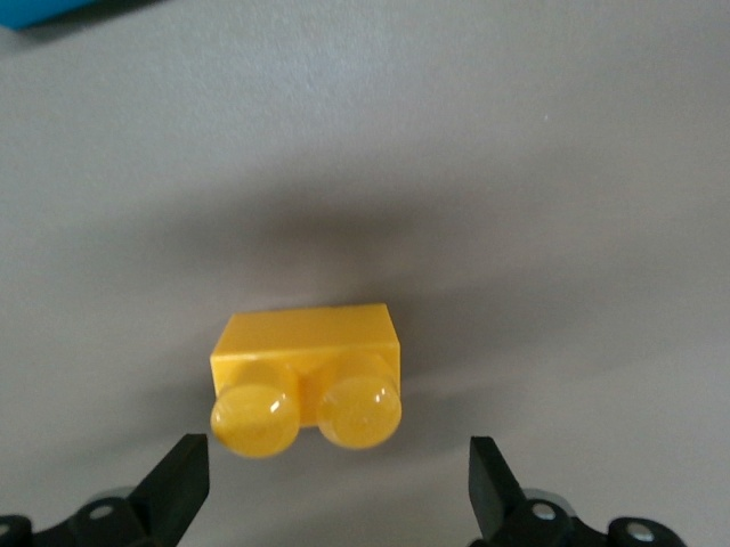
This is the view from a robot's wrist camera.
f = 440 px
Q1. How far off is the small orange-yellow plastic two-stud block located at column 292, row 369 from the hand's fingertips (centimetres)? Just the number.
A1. 4.1

